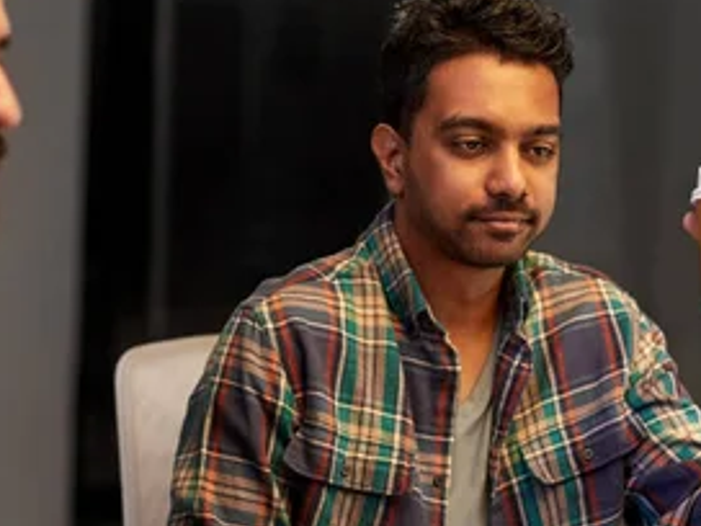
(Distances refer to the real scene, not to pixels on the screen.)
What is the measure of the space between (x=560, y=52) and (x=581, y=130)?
197cm

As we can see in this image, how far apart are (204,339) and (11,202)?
221cm

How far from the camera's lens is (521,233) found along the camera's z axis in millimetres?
2161

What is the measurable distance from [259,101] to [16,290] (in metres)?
0.75

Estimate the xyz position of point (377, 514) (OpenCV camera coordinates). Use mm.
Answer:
(31, 286, 2049)

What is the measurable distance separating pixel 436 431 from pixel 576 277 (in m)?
0.31

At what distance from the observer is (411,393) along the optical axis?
213cm

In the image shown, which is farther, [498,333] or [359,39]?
[359,39]

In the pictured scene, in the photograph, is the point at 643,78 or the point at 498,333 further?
the point at 643,78

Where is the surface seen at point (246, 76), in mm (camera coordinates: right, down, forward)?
(-257, -460, 4469)

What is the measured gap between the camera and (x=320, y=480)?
80.6 inches

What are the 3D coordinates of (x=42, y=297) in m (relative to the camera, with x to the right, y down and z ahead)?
(-0.76, 0.09, 4.48)

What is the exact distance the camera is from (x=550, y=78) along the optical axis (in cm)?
224

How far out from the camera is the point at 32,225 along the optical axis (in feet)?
14.6

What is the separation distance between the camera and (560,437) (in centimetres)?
213

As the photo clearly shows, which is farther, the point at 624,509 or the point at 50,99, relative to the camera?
the point at 50,99

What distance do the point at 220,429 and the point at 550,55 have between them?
0.63 m

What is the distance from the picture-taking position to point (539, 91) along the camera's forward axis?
2.22 meters

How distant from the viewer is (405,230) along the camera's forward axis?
2.26 meters

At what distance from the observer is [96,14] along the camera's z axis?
451 centimetres

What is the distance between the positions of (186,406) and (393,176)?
0.42 metres
